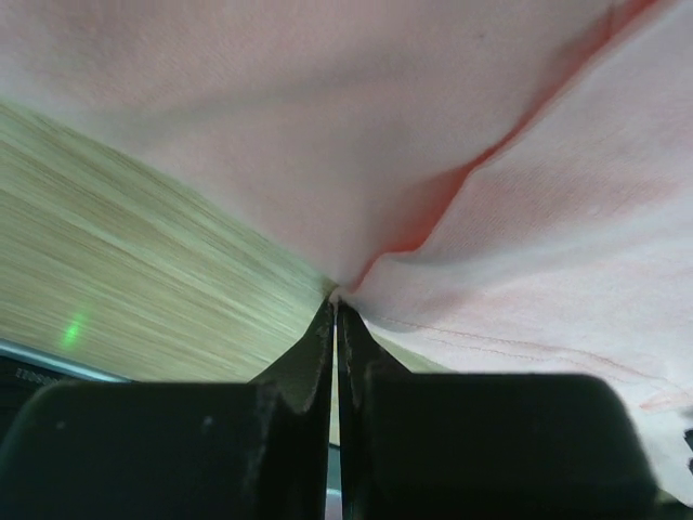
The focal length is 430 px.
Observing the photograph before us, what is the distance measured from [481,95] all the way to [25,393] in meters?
0.226

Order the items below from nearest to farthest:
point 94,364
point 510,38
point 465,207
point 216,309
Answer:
point 510,38 < point 465,207 < point 216,309 < point 94,364

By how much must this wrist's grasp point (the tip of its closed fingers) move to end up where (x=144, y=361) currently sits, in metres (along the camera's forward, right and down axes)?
(0.042, -0.088, 0.026)

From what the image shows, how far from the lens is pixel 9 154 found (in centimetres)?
9.6

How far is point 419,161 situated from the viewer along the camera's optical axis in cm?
9.5

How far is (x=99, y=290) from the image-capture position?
0.469 ft

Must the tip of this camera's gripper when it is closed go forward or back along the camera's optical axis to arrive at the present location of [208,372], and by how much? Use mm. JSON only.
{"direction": "forward", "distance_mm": 50}

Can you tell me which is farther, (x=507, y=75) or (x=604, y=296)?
(x=604, y=296)

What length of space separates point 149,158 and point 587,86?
88 millimetres

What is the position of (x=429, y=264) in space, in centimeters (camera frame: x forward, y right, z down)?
(11.7, 2.2, 0.1)

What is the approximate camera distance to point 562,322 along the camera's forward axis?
0.143m

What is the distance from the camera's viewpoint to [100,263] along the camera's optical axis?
13.1cm

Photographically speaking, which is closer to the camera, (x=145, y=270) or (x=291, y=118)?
(x=291, y=118)

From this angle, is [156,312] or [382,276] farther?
[156,312]

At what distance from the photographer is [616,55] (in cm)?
7.1

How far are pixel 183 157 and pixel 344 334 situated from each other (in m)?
0.059

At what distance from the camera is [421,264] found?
117 millimetres

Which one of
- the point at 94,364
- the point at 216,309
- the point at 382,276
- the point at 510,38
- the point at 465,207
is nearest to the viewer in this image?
the point at 510,38

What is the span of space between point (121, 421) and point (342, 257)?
93 mm

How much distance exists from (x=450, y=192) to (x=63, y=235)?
4.24 inches

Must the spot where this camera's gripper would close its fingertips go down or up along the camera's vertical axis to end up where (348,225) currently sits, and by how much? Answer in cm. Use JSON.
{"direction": "up", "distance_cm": 2.8}

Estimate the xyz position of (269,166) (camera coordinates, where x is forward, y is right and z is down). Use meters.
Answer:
(0.096, -0.018, -0.022)

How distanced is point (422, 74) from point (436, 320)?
8.0 cm

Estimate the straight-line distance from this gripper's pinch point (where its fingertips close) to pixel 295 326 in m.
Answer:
0.021

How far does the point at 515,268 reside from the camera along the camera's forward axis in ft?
0.383

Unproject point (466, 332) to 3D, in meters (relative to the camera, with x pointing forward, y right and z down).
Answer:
(0.143, 0.040, 0.023)

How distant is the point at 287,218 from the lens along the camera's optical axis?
109 mm
